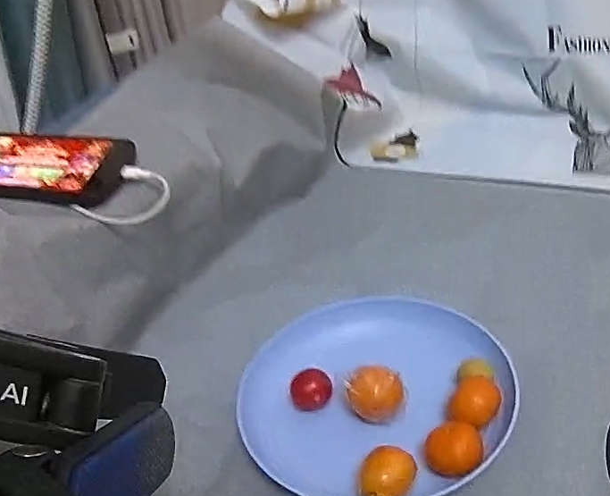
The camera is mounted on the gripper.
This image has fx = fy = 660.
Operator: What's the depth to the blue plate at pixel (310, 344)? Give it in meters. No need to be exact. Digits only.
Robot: 0.53
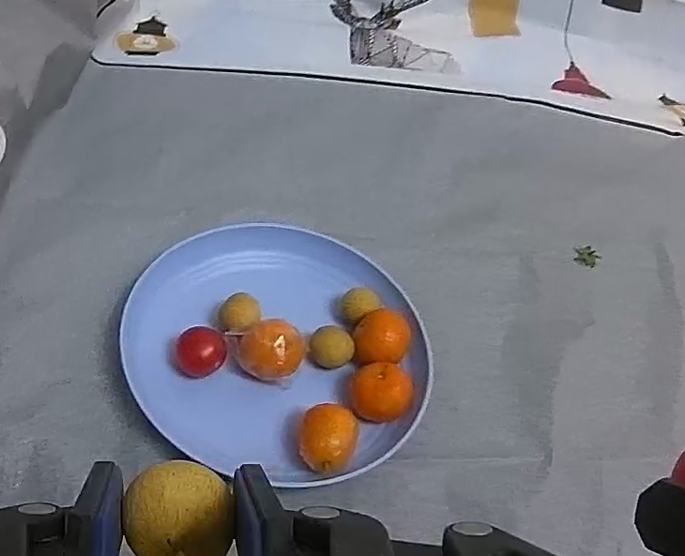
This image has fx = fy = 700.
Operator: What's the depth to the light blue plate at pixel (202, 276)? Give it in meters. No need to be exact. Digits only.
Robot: 0.47
